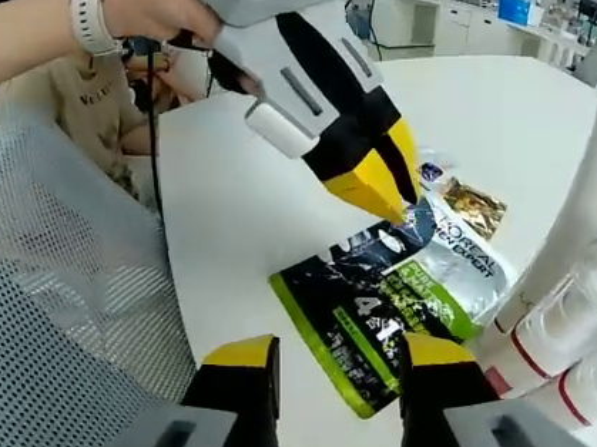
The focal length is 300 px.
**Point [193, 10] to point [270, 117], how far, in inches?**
2.6 in

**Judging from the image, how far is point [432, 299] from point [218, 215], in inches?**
7.3 in

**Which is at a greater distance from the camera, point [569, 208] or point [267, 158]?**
point [267, 158]

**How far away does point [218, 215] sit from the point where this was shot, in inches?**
10.2 in

